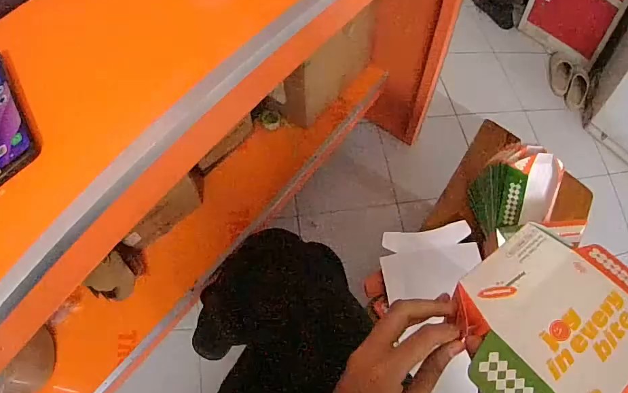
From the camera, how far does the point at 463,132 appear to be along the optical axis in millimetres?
1351

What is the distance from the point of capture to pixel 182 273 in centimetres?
93.2

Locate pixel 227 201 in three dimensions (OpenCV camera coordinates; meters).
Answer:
(-0.211, 0.013, 1.001)

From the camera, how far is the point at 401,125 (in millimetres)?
1260

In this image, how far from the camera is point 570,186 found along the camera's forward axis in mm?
751

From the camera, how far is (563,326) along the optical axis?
24.8 centimetres

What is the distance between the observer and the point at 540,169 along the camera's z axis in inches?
21.79

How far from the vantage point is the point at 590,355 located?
22.6 centimetres

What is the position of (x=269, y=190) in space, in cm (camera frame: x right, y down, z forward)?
(-10.8, -1.5, 101.8)

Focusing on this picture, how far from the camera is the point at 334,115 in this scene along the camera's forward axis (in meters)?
1.09

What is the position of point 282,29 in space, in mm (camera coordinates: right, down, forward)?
(-23, -144, 340)

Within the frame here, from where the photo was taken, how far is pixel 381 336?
0.28m
